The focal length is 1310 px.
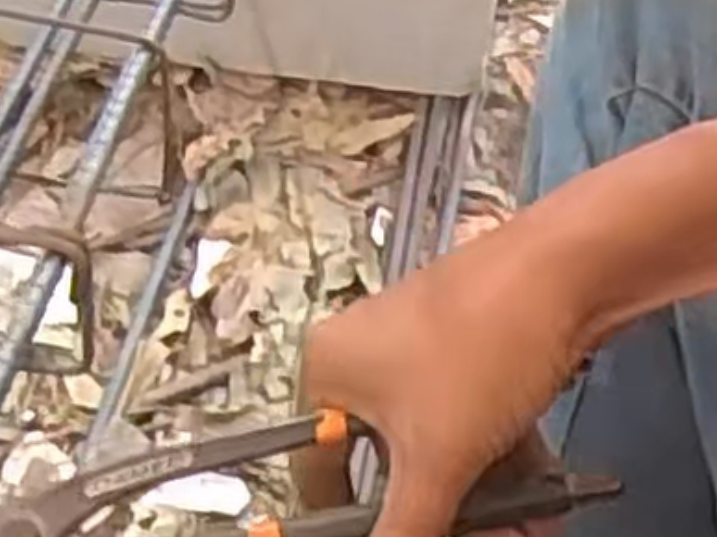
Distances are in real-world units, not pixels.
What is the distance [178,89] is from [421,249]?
0.25 m

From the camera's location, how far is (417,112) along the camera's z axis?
40.34 inches

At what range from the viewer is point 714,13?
0.47 metres

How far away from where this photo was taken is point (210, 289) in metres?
0.90

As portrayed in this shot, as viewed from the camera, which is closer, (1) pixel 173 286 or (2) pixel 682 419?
(2) pixel 682 419

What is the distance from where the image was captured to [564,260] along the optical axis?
0.39 m

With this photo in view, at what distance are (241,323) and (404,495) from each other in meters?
0.47

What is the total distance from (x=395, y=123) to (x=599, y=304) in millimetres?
628

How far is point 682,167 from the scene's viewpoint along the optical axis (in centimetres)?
38.4

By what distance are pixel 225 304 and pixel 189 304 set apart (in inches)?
0.94

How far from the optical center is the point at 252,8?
3.276 feet

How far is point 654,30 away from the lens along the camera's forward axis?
18.89 inches

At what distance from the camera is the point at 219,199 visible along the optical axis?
950 mm

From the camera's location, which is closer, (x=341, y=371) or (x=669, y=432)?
(x=341, y=371)

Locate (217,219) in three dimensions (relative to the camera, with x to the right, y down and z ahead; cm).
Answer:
(-10.1, -3.5, 93.9)

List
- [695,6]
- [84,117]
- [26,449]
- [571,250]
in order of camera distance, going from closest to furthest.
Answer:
[571,250] → [695,6] → [26,449] → [84,117]

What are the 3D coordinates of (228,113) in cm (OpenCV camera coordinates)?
(-9.9, -11.8, 99.0)

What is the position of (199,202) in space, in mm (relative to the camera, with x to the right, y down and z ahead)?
(-115, -47, 939)

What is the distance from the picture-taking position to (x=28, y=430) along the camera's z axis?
807mm

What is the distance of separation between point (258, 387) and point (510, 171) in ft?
1.00

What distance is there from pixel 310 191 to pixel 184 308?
5.80 inches

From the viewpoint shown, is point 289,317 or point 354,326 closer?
point 354,326

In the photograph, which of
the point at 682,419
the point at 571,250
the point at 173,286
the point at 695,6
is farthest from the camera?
the point at 173,286
